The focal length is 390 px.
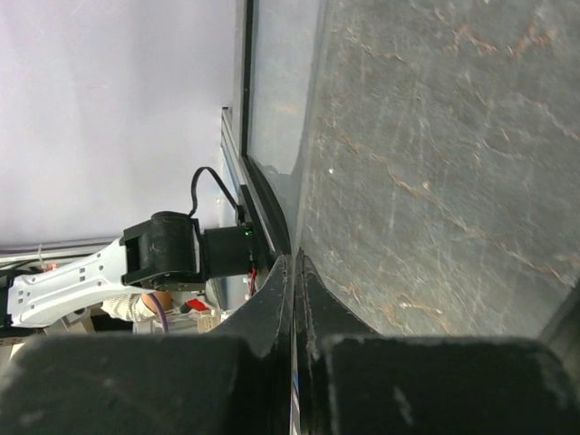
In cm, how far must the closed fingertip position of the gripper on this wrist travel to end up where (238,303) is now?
56.6

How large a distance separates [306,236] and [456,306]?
18.1cm

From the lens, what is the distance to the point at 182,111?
0.679 meters

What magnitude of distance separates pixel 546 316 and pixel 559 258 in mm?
20

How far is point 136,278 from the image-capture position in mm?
426

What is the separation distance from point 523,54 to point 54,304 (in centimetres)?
51.6

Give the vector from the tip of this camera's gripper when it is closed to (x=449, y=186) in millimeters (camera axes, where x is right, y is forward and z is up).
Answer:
(63, 9, 30)

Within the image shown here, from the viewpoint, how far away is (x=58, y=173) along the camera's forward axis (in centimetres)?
69.5

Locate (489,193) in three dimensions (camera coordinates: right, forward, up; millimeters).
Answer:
(72, 138, 9)

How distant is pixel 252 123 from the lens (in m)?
0.486

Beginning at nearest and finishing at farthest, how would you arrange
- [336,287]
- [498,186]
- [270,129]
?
[498,186]
[336,287]
[270,129]

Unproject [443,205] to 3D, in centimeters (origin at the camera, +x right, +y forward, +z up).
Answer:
(6.5, 16.3, 0.5)

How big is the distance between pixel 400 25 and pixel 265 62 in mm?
245

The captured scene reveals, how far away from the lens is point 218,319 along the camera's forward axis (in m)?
0.874

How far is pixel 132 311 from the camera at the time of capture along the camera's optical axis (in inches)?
28.74

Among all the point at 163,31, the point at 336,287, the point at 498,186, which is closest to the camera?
the point at 498,186

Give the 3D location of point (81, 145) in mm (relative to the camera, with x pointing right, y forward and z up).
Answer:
(-355, 673, 123)

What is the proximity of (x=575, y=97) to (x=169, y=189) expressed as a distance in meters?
0.740

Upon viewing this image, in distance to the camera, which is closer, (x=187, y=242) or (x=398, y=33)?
(x=398, y=33)

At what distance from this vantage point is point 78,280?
1.492ft

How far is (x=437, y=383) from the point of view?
31 millimetres

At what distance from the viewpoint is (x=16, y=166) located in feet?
2.187

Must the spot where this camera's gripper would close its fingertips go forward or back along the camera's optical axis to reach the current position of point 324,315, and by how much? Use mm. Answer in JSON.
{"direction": "back", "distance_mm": 63}

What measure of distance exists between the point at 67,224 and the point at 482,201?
0.800 metres

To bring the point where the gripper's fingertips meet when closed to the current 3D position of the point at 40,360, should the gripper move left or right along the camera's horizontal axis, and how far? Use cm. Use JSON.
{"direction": "left", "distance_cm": 2.3}

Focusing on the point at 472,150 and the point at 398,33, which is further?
the point at 398,33

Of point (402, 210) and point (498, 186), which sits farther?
point (402, 210)
